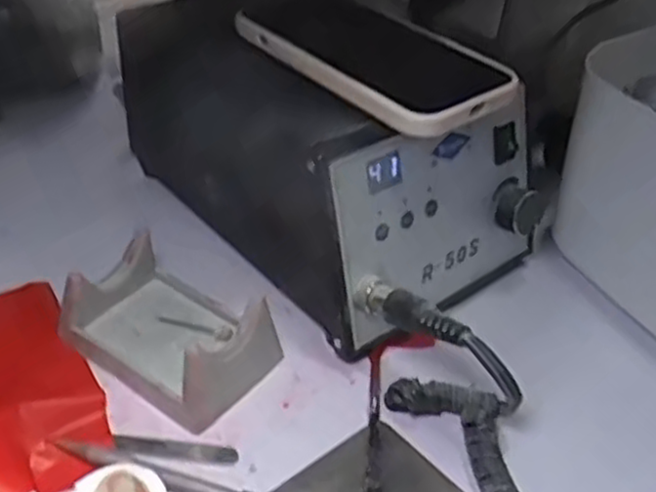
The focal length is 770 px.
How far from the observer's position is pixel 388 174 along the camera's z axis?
369mm

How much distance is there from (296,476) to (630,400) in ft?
0.597

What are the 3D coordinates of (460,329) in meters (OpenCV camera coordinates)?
(0.056, 0.036, 0.331)

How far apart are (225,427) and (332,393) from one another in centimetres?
5.5

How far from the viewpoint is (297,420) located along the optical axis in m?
0.366

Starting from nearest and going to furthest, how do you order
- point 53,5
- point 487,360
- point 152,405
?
point 487,360
point 152,405
point 53,5

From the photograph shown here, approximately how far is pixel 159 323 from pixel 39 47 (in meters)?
0.288

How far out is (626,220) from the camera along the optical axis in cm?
40.7

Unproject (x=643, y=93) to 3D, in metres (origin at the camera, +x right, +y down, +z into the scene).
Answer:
(0.236, -0.114, 0.594)

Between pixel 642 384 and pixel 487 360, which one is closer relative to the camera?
pixel 487 360

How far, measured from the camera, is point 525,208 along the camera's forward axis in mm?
424

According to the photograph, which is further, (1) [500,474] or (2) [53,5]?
(2) [53,5]

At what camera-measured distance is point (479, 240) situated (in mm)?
428

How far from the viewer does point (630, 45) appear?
575 millimetres

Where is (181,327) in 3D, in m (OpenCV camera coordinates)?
(-0.076, 0.042, 0.395)

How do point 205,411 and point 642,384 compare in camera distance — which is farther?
point 642,384

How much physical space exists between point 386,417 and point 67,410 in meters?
0.150

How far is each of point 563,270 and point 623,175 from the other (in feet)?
0.237

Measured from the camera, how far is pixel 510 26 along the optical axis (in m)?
0.577

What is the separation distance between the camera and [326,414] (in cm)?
37.0

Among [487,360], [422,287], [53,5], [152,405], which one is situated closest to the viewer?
[487,360]

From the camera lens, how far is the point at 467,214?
417mm

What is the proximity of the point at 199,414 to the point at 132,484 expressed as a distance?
0.058 m
